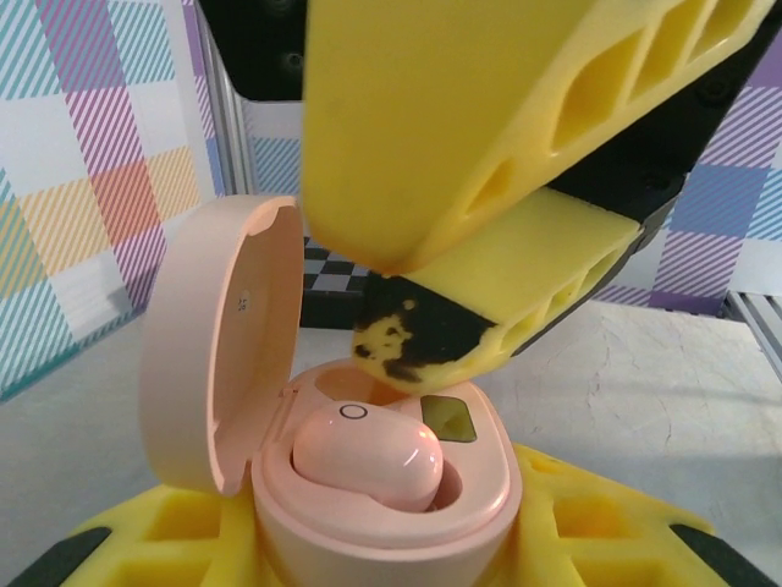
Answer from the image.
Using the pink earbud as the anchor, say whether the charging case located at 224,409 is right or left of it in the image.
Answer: Left.
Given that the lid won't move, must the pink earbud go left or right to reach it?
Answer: Left.
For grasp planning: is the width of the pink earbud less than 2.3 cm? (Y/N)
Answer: Y.
